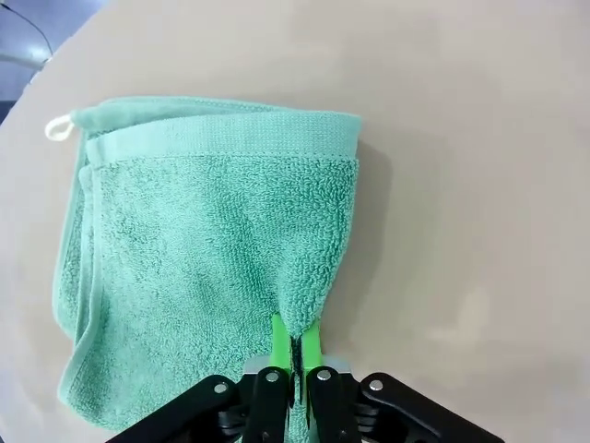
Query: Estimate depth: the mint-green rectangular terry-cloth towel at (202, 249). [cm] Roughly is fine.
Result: 14 cm
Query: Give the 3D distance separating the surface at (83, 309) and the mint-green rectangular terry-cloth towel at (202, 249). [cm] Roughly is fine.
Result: 9 cm
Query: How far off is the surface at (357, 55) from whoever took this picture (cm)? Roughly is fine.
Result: 14 cm
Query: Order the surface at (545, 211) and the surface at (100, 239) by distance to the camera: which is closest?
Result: the surface at (545, 211)
